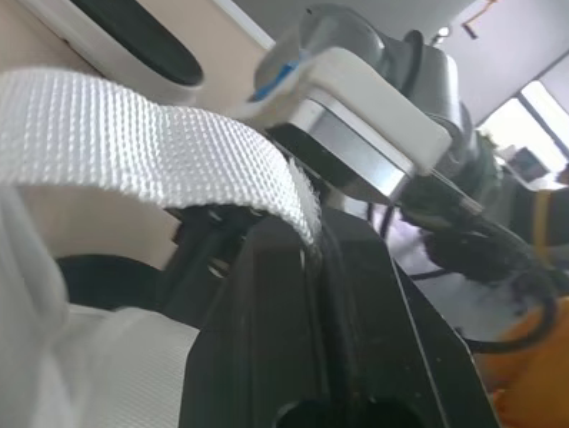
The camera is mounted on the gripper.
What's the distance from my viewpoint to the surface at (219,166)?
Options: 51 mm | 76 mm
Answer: 76 mm
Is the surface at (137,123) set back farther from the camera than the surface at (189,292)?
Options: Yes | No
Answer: No
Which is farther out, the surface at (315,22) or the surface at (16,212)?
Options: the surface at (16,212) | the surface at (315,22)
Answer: the surface at (315,22)
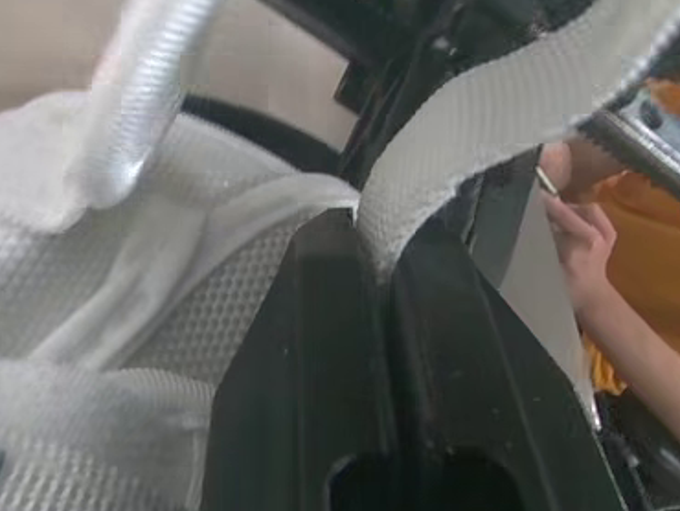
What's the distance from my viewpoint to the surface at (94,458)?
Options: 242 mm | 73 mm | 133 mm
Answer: 73 mm
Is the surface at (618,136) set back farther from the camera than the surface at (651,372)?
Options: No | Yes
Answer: No
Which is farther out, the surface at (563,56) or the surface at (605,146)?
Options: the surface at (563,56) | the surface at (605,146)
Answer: the surface at (605,146)
